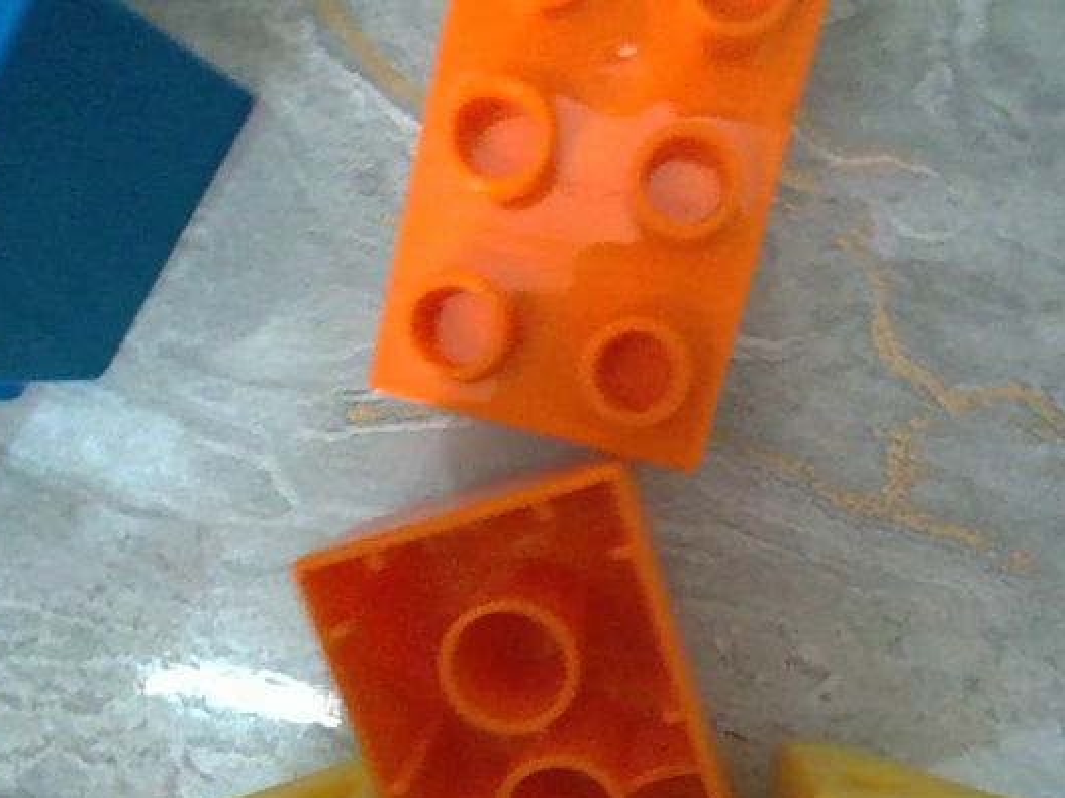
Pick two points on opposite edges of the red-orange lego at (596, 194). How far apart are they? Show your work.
Physical span ~ 3.1 cm
Endpoints: (419, 147), (761, 238)
Apparent span = sqrt((761 - 419)**2 + (238 - 147)**2) = 354 px
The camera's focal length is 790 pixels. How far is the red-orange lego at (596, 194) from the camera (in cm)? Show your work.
Distance from the camera = focal length * physical span / apparent span = 790 * 3.1 / 354 = 6.9 cm
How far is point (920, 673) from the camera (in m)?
0.093
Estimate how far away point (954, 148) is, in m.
0.084
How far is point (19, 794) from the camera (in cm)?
10.3
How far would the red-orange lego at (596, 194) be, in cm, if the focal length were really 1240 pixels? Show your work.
Distance from the camera = focal length * physical span / apparent span = 1240 * 3.1 / 354 = 10.9 cm
